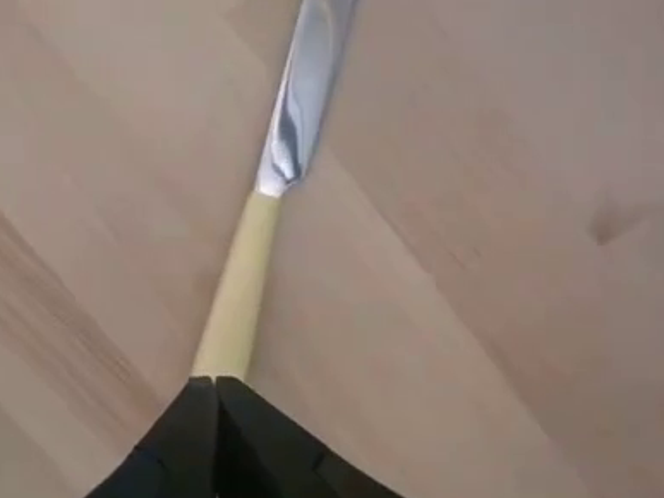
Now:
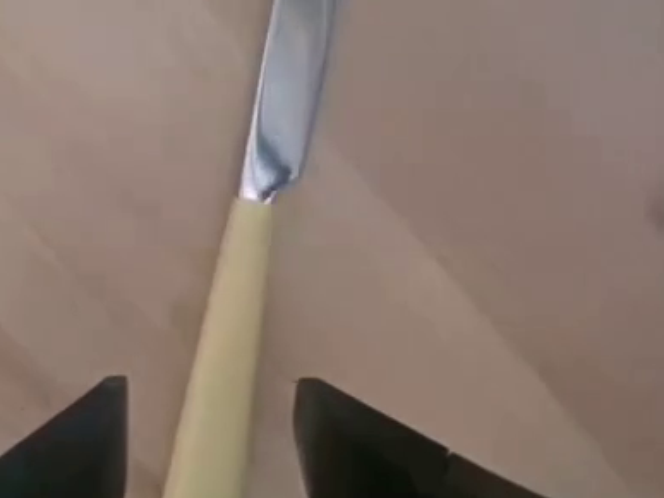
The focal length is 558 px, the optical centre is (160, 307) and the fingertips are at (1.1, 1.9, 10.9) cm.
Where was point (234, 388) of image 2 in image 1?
[240, 348]
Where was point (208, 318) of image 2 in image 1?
[219, 294]
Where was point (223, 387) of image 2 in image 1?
[232, 346]
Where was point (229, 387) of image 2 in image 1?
[236, 347]
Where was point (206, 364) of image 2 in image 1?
[215, 333]
